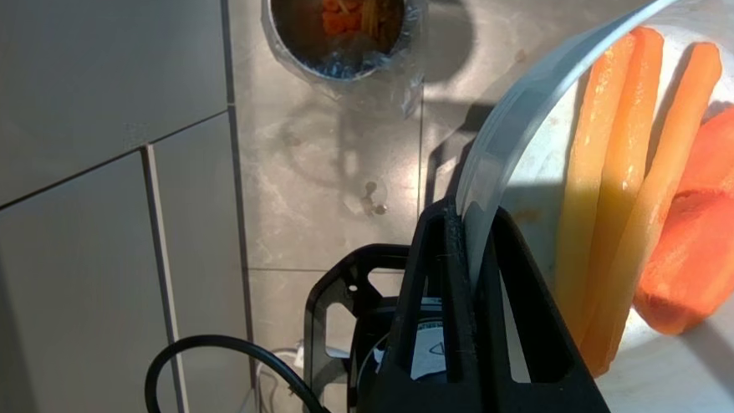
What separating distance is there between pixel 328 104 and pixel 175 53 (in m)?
0.360

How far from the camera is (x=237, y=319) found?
3.602 feet

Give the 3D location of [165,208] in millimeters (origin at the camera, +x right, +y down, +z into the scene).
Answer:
(-272, 5, 767)

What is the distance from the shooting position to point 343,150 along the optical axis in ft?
3.688

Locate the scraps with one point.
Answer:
[660, 195]

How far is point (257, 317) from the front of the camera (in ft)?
4.153

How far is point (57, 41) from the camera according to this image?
1.728 feet

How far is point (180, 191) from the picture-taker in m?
0.817

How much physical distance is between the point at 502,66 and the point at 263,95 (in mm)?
468

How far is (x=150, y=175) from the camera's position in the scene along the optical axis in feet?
2.369

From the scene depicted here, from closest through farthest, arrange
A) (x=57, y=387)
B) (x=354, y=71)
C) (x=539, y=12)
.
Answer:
(x=57, y=387) → (x=354, y=71) → (x=539, y=12)

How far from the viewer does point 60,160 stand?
1.772ft

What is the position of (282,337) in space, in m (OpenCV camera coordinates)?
(-0.194, 0.308, 1.278)

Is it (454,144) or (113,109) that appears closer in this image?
(113,109)

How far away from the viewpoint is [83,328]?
57.6cm

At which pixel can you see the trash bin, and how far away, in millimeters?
(341,7), 999 millimeters

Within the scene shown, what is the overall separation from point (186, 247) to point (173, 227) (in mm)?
58

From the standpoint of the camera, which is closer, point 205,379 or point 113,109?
point 113,109

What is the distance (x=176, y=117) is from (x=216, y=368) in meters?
0.455

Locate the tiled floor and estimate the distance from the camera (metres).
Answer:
(333, 178), 1.144 metres
